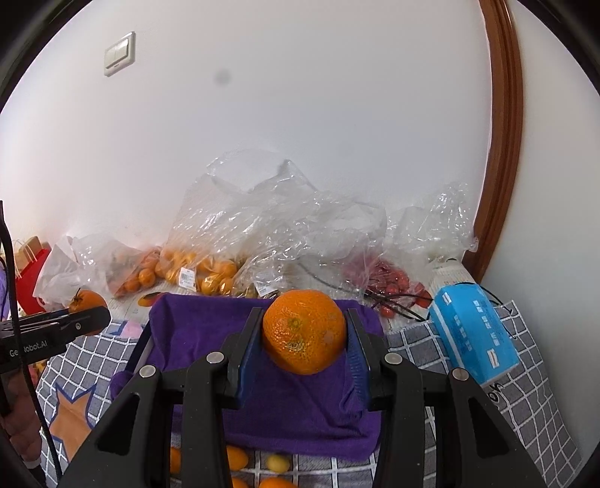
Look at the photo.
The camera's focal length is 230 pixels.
Question: Pick the nearer of pixel (134, 336) and pixel (244, 342). Tell me briefly.
Answer: Pixel (244, 342) is in front.

Question: Pick the nearer of pixel (308, 108) and pixel (138, 216). Tell me briefly.
Answer: Pixel (308, 108) is in front.

Question: Pick the nearer of pixel (353, 83) and pixel (374, 190). Tell me briefly.
Answer: Pixel (353, 83) is in front.

Question: Taking depth into account, what's the distance between pixel (138, 216) and pixel (244, 342), in m? Tell me briefly.
Answer: Looks like 0.516 metres.

Question: Work out how far pixel (431, 128) is from the camera's viewpoint. Give it in m. Tell me briefly.
Answer: Roughly 0.341 metres from the viewpoint.

